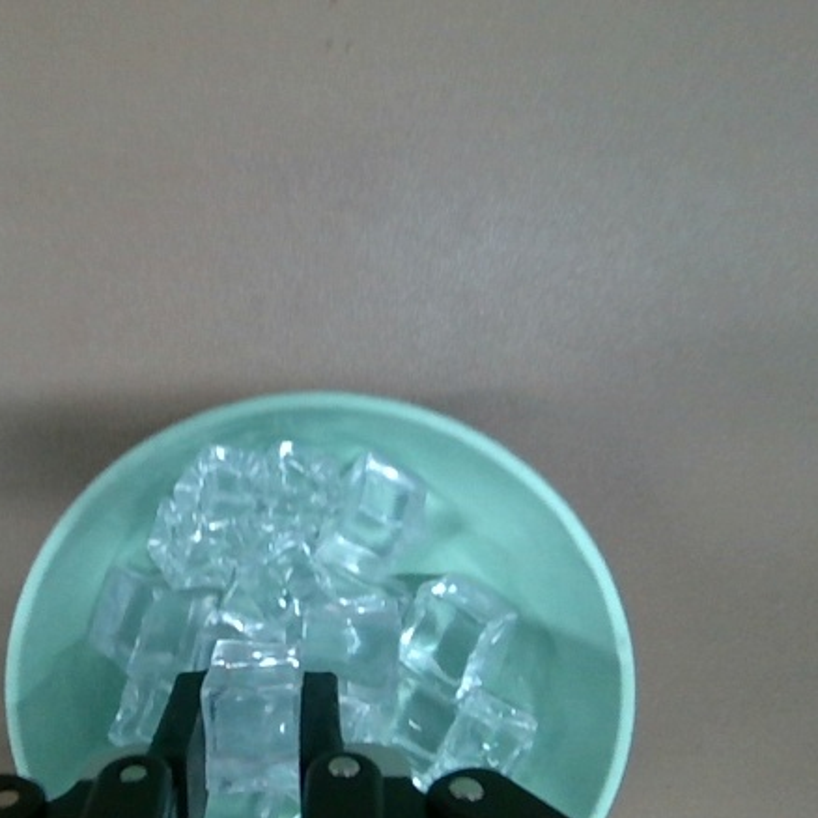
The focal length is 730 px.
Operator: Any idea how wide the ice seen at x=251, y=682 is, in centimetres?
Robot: It measures about 1.9 centimetres.
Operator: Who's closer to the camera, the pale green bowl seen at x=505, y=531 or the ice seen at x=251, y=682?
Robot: That's the ice.
